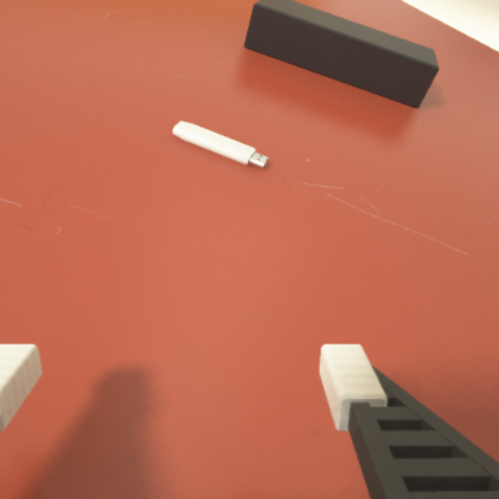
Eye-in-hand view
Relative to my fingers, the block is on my right.
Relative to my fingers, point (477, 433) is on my right.
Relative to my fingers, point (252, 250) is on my right.
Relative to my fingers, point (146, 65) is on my left.
